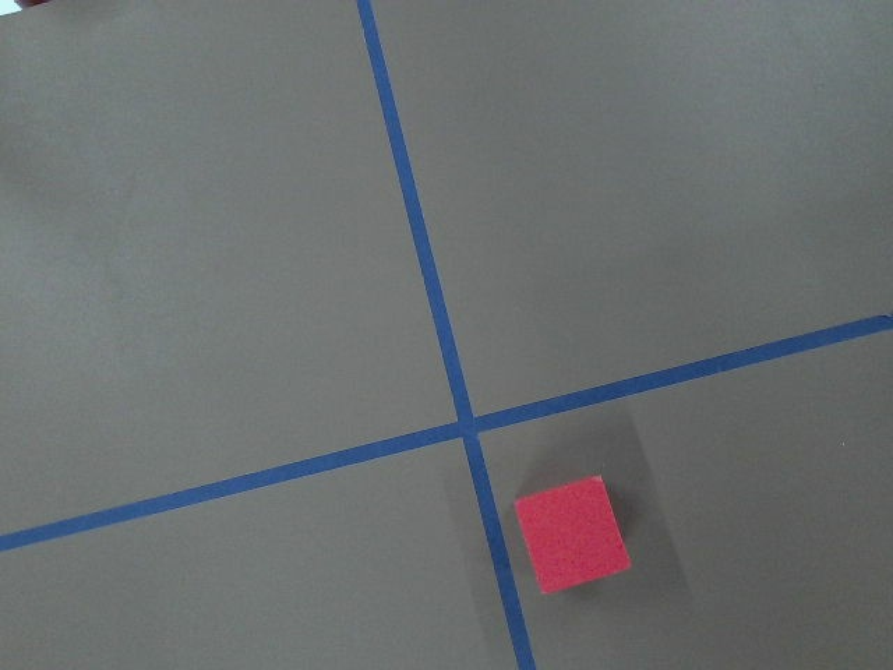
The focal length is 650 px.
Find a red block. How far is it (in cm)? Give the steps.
Location: (572, 533)
Endpoints: (557, 487), (588, 582)
Size in pixels = √((588 − 557)² + (582 − 487)²) = 100 px
True size ≈ 5.1 cm
Distance = focal length × true size / size in pixels = 650 × 5.1 / 100 = 33.1 cm
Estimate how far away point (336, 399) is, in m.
0.423
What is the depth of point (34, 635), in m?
0.416
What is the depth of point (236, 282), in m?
0.445
